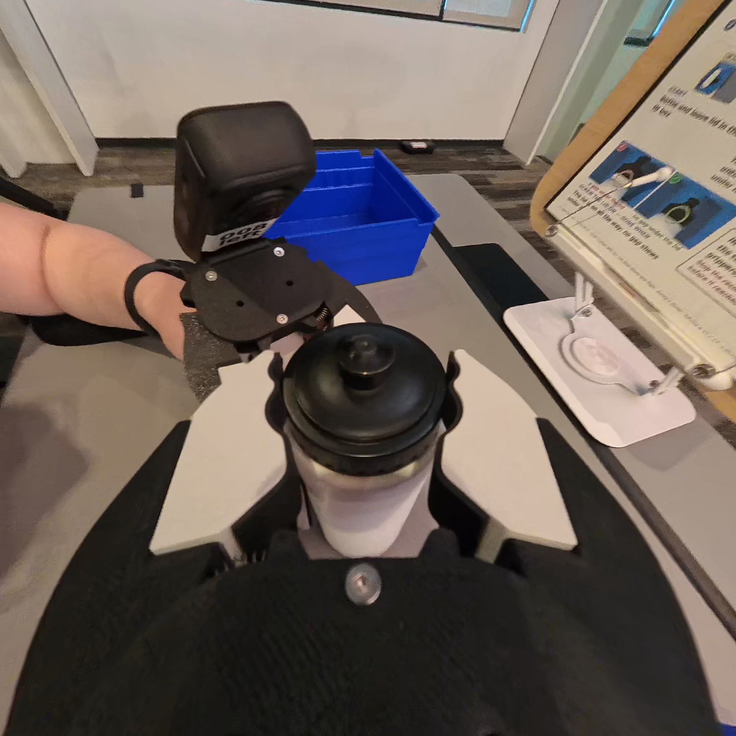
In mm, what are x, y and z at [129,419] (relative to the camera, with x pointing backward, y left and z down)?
(-309, 239, 52)

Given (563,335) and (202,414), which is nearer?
(202,414)

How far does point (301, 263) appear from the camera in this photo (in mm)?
186

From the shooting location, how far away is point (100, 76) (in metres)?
1.866

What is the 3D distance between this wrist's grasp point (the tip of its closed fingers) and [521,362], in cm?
33.6

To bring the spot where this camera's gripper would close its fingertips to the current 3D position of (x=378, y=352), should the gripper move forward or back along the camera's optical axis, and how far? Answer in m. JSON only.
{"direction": "back", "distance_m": 0.035}

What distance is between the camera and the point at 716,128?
9.72 inches

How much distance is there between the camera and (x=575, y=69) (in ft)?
7.611

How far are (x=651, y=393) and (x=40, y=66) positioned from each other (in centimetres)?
289.0

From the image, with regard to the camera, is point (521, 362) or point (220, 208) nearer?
point (220, 208)

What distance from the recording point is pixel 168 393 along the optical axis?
33.0 cm

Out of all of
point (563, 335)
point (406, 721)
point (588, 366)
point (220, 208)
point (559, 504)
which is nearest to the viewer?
point (406, 721)

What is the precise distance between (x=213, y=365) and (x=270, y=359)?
0.056 metres

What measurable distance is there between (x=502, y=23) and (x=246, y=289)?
3547 millimetres

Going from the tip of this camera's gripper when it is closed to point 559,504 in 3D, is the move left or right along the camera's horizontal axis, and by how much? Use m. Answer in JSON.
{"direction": "right", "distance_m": 0.043}

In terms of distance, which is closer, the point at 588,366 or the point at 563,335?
the point at 588,366

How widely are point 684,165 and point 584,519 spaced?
361 millimetres

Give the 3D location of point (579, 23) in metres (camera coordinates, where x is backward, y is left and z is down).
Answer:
(-2.204, -1.511, -2.455)

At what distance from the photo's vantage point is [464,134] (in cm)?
283.6

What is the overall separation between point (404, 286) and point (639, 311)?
11.13 inches

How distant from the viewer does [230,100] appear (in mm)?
2140

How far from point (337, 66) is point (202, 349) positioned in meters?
2.946

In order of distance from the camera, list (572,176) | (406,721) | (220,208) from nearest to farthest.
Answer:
(406,721), (220,208), (572,176)

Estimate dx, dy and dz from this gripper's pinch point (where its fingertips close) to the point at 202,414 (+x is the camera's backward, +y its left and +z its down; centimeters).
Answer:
(5.4, 4.7, 2.0)

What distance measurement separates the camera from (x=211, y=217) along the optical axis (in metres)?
0.117

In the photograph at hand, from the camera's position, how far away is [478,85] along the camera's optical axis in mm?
2565

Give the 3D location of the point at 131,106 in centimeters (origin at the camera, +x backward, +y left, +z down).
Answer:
(-200.4, 153.6, -169.5)
